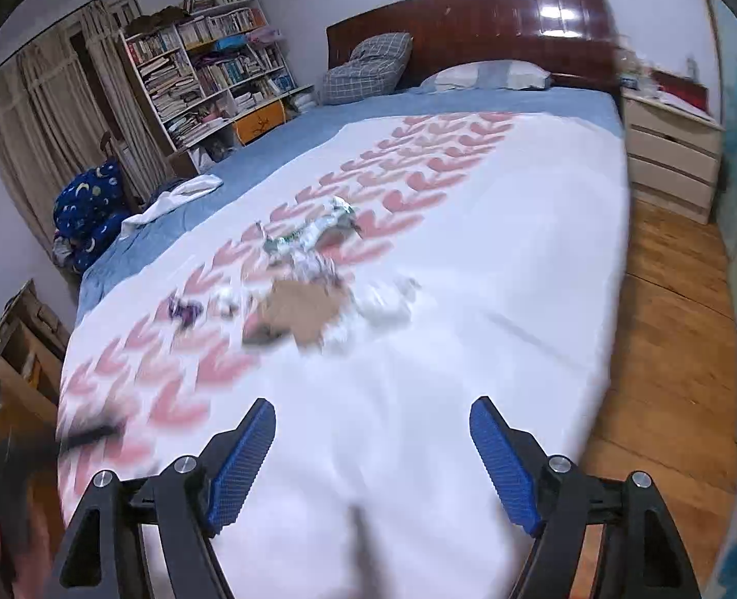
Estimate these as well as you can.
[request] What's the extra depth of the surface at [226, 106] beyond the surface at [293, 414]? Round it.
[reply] 165 cm.
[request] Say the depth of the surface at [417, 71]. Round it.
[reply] 142 cm.
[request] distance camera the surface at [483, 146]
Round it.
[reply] 54 cm.
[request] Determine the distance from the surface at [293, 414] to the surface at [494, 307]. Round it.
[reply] 18 cm.
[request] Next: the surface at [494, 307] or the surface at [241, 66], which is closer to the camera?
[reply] The surface at [494, 307].
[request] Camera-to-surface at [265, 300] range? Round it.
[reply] 37 cm.
